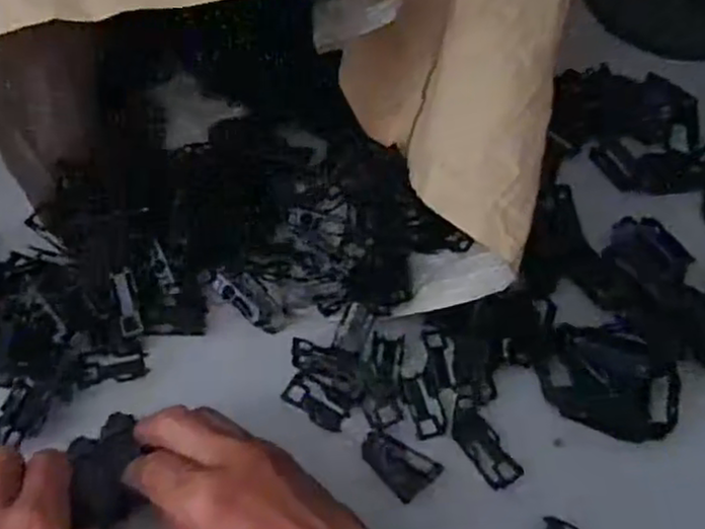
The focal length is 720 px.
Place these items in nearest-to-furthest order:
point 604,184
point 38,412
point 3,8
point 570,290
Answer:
point 3,8 → point 38,412 → point 570,290 → point 604,184

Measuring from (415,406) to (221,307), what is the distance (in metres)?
0.131

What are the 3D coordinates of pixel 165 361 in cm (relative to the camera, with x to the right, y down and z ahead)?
(-11.2, 5.8, 42.9)

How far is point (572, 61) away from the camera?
577 mm

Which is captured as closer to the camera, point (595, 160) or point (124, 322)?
point (124, 322)

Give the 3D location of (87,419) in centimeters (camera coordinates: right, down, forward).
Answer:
(-15.0, 8.7, 40.6)

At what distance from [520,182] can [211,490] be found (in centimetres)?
23.0

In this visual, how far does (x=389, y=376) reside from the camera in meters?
0.433

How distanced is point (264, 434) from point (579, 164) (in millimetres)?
317

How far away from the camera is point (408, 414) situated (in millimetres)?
424

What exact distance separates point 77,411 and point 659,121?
463 millimetres

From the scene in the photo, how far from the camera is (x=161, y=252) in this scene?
43.8 centimetres

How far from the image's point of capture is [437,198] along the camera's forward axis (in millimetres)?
417

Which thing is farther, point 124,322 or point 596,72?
point 596,72

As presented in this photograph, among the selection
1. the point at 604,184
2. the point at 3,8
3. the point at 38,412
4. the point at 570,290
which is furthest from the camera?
the point at 604,184

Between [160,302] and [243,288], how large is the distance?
51mm

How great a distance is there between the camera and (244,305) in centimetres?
44.2

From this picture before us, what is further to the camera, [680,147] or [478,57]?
[680,147]

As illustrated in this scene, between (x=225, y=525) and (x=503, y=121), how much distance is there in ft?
0.855

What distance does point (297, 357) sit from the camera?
43.5 centimetres

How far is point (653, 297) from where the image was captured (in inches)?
18.98

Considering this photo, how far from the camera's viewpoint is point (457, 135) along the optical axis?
1.380 feet

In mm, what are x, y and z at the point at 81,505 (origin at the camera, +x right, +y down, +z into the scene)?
(-137, 122, 366)
